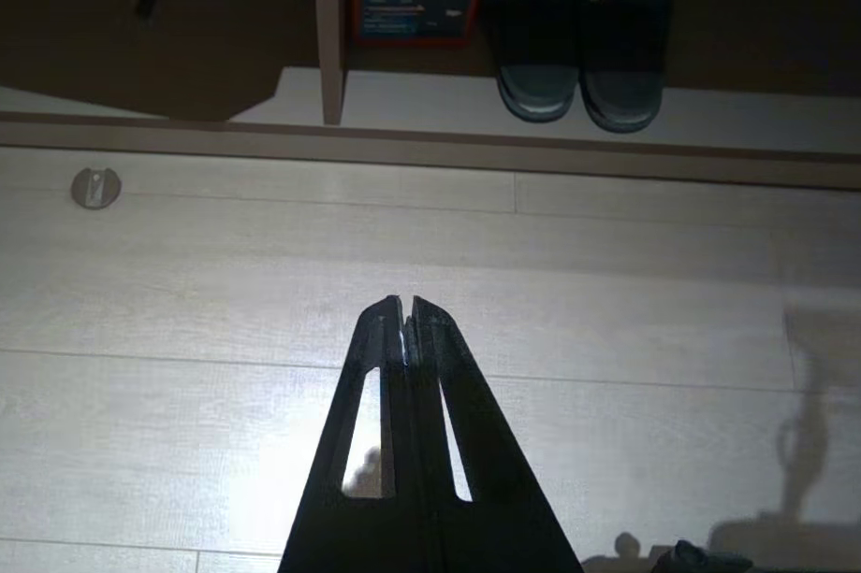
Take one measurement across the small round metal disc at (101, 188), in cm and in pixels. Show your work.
Real size ~ 5.8 cm
Endpoints: (71, 188), (120, 188)
Size in the image = 120 - 71 = 49 px
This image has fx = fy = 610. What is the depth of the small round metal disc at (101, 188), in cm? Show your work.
Depth = focal length * real size / size in the image = 610 * 5.8 / 49 = 72.2 cm
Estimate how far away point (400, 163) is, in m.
0.72
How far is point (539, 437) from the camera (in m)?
0.65
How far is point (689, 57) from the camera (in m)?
0.68
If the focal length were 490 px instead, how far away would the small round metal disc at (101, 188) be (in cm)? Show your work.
Depth = focal length * real size / size in the image = 490 * 5.8 / 49 = 58.0 cm
